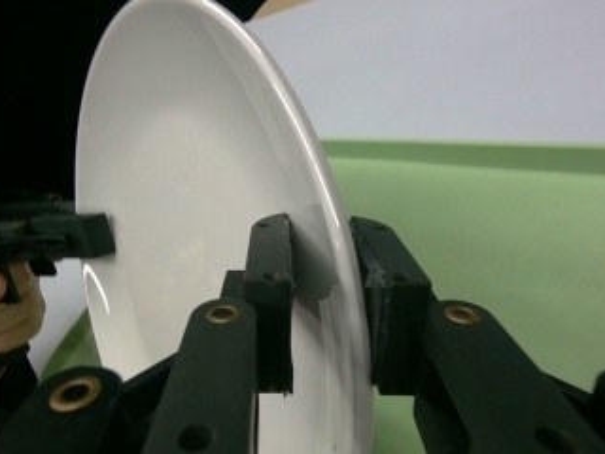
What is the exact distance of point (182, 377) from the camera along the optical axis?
5.4 cm

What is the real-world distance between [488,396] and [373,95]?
29.0cm

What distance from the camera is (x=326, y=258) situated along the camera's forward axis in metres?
0.085

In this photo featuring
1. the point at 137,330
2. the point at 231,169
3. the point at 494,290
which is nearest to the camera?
the point at 231,169

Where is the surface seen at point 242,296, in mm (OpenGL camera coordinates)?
(-11, -13, -76)

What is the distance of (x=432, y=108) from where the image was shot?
0.269m

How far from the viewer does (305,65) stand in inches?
16.01

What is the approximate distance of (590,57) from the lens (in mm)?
224

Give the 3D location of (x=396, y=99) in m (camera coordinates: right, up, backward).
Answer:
(0.066, 0.091, -0.295)

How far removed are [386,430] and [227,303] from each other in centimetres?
12.6

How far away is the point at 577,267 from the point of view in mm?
165

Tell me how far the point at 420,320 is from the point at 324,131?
0.265 metres

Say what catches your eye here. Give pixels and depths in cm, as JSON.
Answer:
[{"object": "plate", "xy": [188, 210], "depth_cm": 17.7}]

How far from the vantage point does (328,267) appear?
0.276 feet

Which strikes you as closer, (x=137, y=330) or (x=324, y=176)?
(x=324, y=176)

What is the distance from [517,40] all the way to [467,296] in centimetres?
17.8

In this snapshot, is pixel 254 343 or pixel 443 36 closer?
pixel 254 343

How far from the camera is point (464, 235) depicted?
19.9 centimetres
